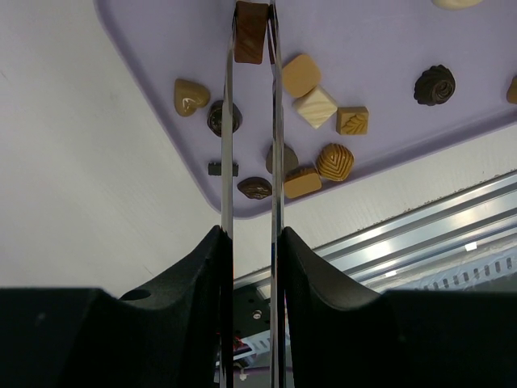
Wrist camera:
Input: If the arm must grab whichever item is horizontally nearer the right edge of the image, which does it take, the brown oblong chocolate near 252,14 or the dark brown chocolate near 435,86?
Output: the dark brown chocolate
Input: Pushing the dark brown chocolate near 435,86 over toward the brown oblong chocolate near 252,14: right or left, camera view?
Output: left
